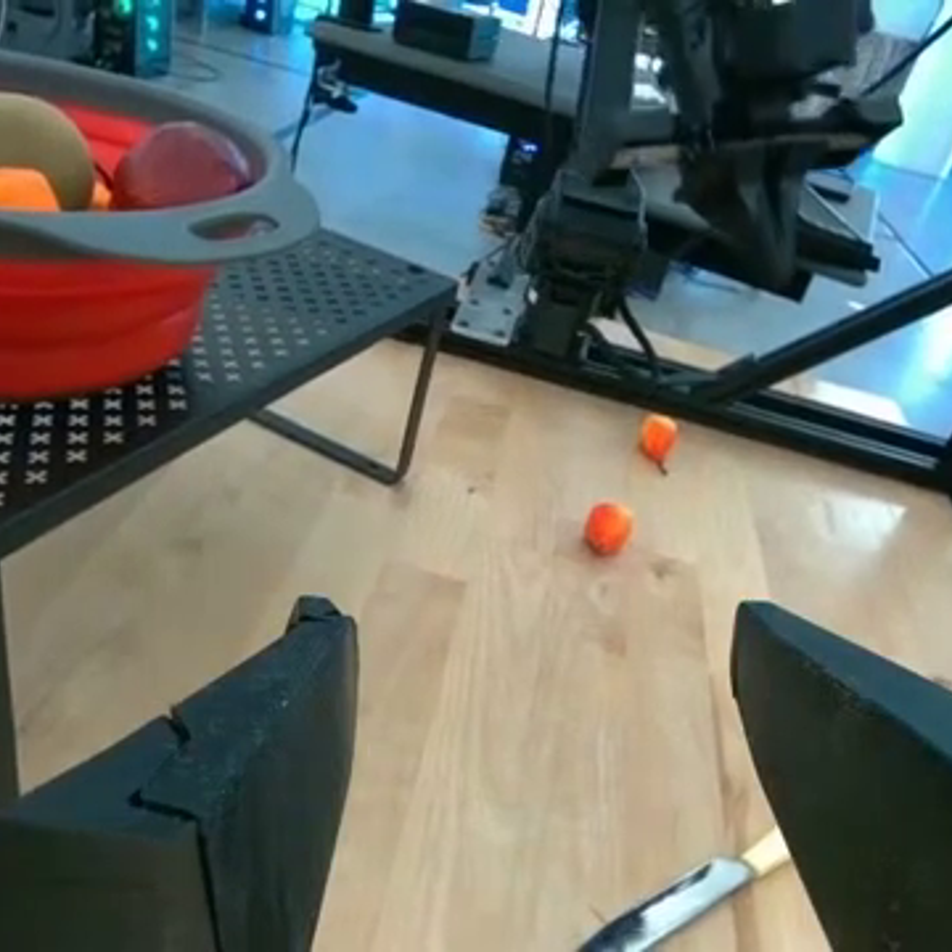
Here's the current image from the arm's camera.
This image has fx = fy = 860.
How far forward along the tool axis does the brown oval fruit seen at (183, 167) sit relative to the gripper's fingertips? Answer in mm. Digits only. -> 201
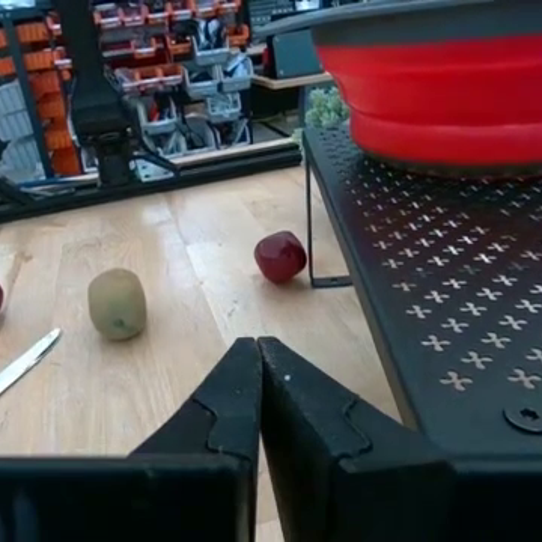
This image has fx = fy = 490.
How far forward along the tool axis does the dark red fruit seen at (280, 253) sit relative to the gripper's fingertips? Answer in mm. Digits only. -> 309
